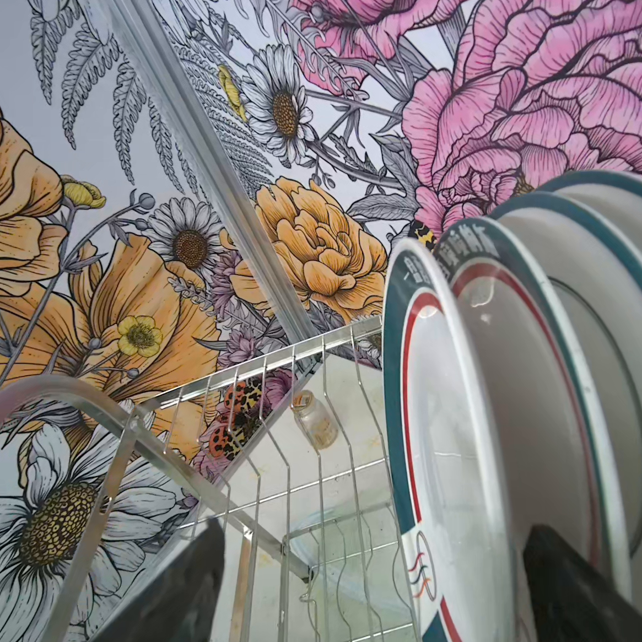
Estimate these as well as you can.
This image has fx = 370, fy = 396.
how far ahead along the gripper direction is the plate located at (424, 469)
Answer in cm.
8.3cm.
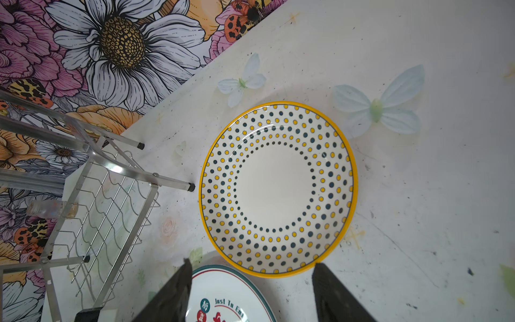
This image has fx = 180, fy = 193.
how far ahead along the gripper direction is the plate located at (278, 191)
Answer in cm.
15.7cm.
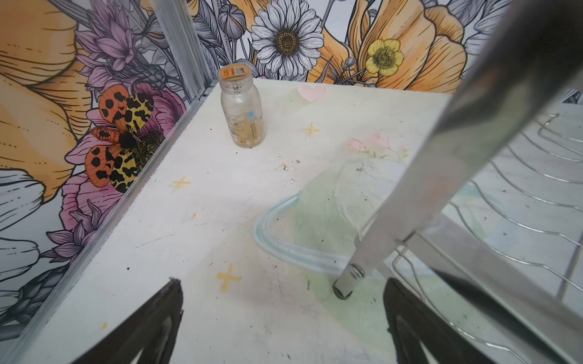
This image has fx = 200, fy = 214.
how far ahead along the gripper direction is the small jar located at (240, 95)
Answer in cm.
17.5cm.
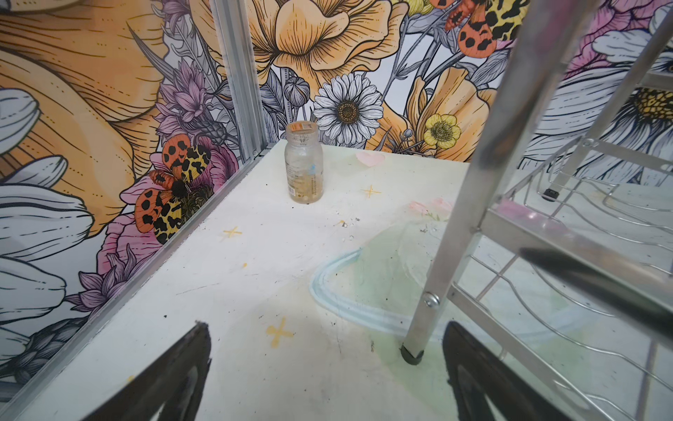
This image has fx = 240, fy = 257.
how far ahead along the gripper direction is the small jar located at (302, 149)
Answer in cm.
20.0cm.
